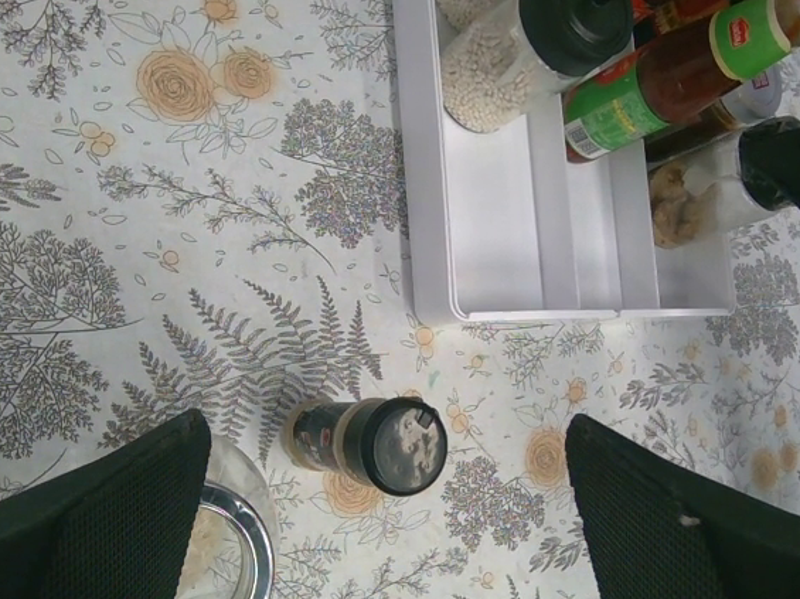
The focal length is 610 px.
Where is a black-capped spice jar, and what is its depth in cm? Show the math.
Position in the image: (375, 441)
Opposite edges: (364, 401), (364, 483)
Apparent span = 483 − 401 = 82 px
Real span ≈ 3.4 cm
Distance from the camera = focal length × real span ÷ apparent span = 610 × 3.4 ÷ 82 = 25.3 cm
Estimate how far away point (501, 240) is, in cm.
41.5
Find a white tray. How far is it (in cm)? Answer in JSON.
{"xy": [534, 249], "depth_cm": 42.8}
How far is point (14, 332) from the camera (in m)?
0.277
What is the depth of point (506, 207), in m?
0.419
